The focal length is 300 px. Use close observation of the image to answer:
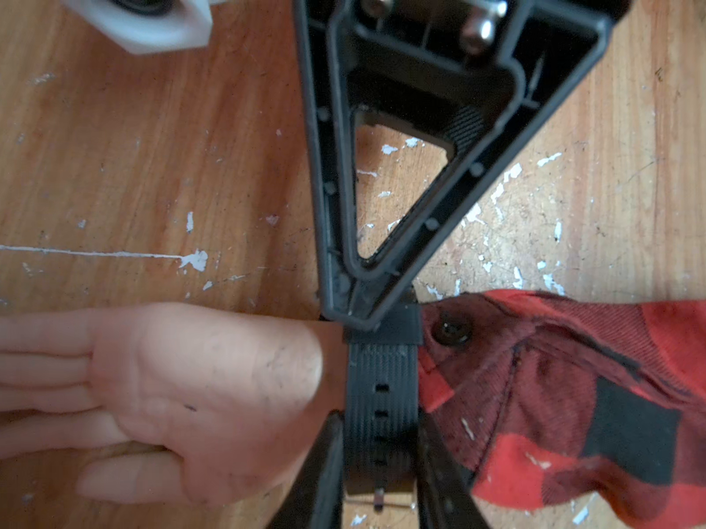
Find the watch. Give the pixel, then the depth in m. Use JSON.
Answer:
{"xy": [381, 389], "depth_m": 0.090}

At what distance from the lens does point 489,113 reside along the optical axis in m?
0.07

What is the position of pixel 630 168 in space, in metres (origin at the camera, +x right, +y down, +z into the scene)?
(0.192, -0.062, 0.186)

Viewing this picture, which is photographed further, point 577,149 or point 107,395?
point 577,149

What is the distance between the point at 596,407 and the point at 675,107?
238 millimetres

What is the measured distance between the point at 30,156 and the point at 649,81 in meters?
0.40

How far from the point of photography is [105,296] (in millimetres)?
164

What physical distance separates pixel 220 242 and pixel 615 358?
7.31 inches

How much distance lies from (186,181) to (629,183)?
281 mm

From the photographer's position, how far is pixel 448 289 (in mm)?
170

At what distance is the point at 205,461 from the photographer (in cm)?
13.0

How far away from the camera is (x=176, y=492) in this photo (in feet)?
0.45

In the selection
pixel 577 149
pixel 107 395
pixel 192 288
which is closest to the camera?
pixel 107 395

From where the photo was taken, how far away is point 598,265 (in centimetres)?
17.6

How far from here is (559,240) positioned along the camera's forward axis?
0.18m

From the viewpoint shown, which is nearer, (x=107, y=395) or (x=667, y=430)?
(x=667, y=430)

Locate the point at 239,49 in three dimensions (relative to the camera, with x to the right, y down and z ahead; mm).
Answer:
(-69, -125, 187)

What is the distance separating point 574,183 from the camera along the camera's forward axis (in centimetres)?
18.3
